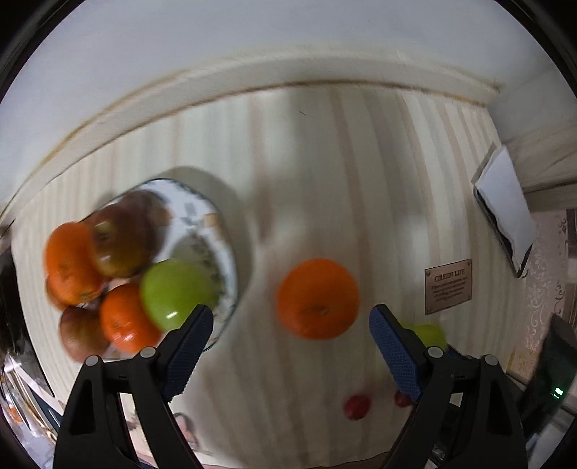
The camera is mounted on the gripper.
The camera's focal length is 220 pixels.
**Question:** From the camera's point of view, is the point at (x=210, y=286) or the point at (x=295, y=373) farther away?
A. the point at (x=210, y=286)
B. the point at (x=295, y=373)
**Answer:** B

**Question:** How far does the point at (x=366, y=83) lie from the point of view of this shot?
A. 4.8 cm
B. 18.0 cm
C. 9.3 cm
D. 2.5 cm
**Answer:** B

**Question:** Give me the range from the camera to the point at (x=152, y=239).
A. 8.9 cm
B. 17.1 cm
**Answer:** B

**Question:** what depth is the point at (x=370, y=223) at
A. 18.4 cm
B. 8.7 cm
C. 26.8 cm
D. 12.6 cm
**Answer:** A

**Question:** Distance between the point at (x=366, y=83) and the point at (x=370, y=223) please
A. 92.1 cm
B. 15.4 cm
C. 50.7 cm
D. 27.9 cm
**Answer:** B

